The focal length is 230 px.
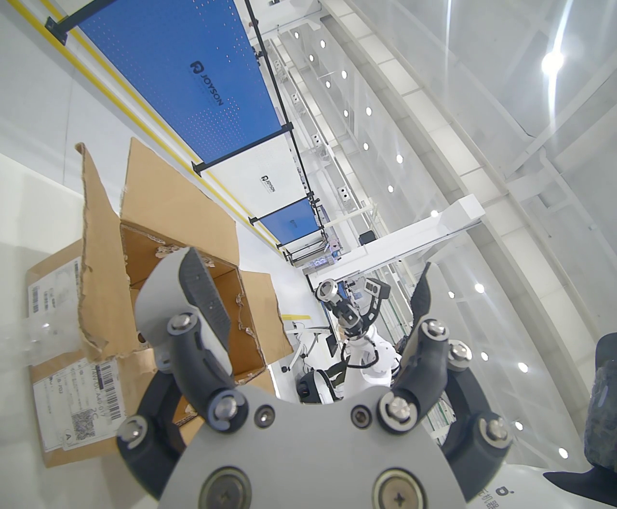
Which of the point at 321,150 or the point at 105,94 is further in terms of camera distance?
the point at 321,150

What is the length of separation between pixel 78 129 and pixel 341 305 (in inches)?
66.91

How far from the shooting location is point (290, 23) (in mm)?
7096

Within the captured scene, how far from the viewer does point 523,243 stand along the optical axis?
16.188 feet

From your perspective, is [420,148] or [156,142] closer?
[156,142]

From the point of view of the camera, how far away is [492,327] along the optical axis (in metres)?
6.04

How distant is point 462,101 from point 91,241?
7336 millimetres

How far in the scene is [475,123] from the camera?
5277 mm

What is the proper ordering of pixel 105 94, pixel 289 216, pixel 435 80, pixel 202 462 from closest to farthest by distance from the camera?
pixel 202 462 < pixel 105 94 < pixel 289 216 < pixel 435 80

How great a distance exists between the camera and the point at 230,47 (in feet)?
5.23

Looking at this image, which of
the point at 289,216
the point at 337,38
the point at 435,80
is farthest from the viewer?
the point at 337,38

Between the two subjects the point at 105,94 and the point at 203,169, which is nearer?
the point at 105,94

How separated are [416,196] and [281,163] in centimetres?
562.4

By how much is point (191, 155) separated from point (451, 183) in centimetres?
617.5

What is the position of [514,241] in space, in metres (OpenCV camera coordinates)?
(4.472, -0.287, 4.977)

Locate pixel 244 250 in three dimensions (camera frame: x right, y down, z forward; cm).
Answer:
(-99.0, -6.0, 323.4)

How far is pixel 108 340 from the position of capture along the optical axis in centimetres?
15.4

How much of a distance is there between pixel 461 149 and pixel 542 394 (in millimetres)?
6460

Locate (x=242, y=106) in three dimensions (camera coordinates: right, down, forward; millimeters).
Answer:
(-655, -1337, 2027)

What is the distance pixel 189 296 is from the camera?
86mm

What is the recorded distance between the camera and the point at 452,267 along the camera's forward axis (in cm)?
677.0

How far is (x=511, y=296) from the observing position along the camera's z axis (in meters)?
5.66

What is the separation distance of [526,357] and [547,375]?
0.58m
